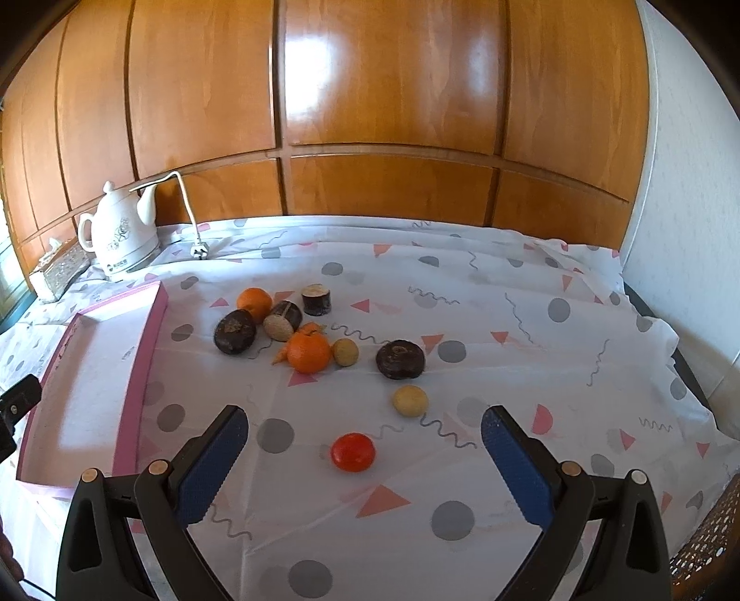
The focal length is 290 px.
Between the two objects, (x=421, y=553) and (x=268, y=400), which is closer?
(x=421, y=553)

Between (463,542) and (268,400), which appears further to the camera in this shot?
(268,400)

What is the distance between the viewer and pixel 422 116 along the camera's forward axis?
373 millimetres

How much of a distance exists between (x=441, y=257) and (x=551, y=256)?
0.228 meters

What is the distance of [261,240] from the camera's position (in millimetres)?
464

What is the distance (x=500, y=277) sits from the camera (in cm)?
37.2

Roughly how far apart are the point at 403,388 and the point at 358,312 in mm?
129

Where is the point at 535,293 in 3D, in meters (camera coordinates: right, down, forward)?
(0.212, -0.036, 0.305)

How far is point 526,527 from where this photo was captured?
0.138 meters

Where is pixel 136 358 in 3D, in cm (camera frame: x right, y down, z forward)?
(-22.3, 3.6, 21.2)

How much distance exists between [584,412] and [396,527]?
0.212 m

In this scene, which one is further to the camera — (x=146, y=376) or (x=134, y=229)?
(x=134, y=229)

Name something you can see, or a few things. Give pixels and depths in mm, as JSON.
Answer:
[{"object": "small tan round fruit", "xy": [344, 351], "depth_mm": 255}, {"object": "flat dark brown-black round fruit", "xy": [401, 360], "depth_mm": 245}, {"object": "small yellowish round fruit", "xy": [409, 401], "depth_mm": 216}, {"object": "bright orange mandarin", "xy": [308, 353], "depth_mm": 242}, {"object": "small round red tomato-like fruit", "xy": [353, 452], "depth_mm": 177}]

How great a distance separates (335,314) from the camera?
32.7 centimetres

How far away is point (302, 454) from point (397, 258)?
0.289 meters

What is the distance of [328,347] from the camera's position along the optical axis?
25.1 centimetres

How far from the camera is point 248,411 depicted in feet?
0.719

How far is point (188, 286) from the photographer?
361 mm
